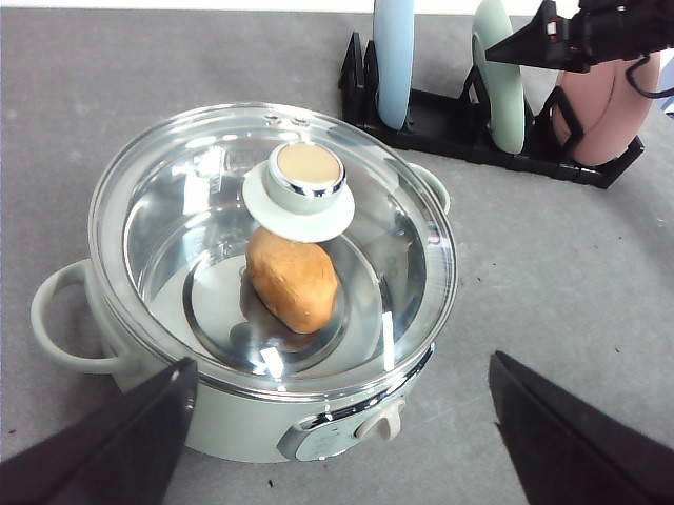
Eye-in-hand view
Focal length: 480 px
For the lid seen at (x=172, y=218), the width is 9.3 inches.
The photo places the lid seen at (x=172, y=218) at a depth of 14.4 inches.
